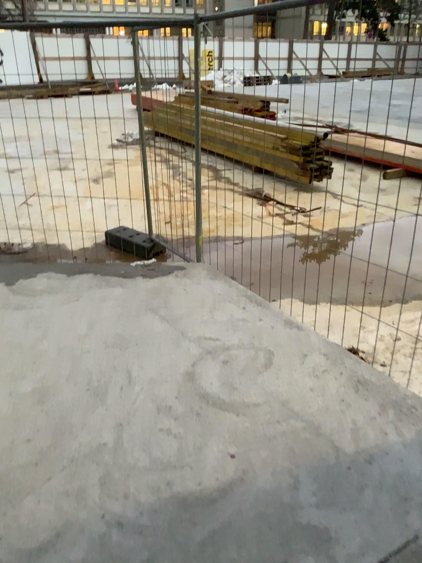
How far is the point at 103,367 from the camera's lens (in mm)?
2451

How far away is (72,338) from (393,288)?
93.3 inches

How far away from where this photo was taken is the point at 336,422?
6.48 feet

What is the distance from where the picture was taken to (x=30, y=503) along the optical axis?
1669 millimetres

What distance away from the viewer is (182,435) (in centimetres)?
195

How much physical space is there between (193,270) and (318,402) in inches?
69.7

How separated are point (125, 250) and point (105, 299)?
2.36 ft

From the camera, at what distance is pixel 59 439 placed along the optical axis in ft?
6.43

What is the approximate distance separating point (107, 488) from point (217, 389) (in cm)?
70

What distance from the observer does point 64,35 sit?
3.13 metres

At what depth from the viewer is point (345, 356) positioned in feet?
7.98

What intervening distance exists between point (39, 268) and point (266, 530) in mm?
2946

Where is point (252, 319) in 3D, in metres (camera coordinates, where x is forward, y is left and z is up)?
(2.88, -0.26, -0.27)

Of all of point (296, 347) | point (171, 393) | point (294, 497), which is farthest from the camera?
point (296, 347)

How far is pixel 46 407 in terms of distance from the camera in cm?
217

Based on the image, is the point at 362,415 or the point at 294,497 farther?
the point at 362,415

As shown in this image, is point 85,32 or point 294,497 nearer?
point 294,497

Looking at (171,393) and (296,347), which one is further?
(296,347)

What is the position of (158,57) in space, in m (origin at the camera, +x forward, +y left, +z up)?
(3.41, 0.38, 1.59)

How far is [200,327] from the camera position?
2.81 metres

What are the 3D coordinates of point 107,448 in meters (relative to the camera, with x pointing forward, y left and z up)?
(1.90, 0.42, -0.71)

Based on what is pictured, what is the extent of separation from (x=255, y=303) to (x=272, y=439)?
4.21ft

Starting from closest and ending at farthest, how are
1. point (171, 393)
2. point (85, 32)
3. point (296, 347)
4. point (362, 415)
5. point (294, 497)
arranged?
point (294, 497), point (362, 415), point (171, 393), point (296, 347), point (85, 32)
